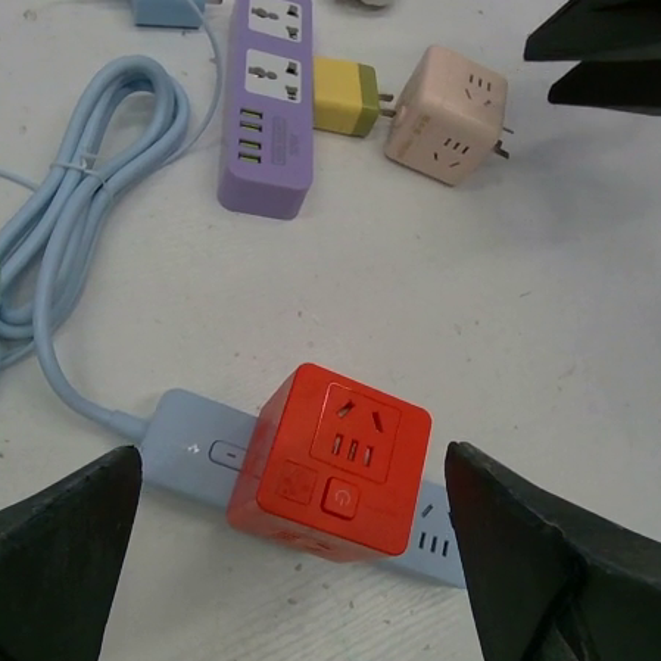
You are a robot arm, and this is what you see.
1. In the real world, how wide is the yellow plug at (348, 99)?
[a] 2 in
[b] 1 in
[a]
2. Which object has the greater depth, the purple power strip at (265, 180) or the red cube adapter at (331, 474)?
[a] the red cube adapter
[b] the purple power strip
[b]
